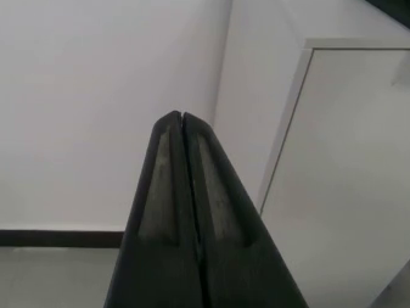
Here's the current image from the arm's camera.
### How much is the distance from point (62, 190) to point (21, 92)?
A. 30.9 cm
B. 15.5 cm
A. 30.9 cm

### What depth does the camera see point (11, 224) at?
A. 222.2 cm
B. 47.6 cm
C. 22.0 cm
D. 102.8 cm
D. 102.8 cm

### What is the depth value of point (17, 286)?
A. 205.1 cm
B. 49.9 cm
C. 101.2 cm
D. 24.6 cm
C. 101.2 cm

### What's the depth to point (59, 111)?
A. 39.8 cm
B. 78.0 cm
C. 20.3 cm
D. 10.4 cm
B. 78.0 cm

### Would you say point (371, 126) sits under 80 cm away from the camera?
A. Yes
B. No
A. Yes

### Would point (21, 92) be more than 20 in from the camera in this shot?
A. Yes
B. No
A. Yes

